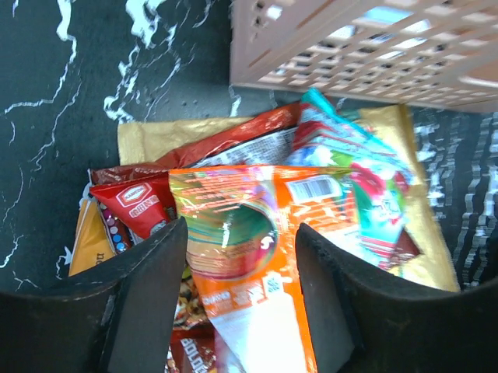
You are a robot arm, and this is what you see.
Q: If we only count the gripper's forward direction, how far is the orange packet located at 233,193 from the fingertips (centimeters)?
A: Approx. 3.6 cm.
